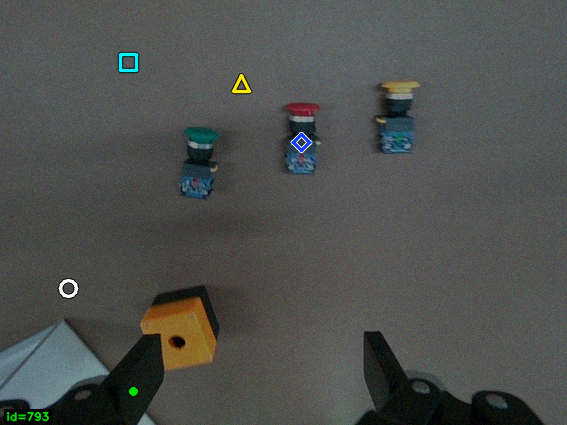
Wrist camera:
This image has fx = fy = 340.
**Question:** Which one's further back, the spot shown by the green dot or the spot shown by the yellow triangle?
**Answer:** The spot shown by the yellow triangle is deeper.

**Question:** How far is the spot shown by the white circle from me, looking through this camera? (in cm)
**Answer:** It's about 46.8 cm away.

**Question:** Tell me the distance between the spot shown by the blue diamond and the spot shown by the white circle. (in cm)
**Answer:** The distance is about 37.6 cm.

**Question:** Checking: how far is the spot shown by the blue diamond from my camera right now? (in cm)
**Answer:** About 38.0 cm.

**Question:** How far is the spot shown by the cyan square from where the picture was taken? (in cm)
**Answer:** I'd estimate 37.3 cm.

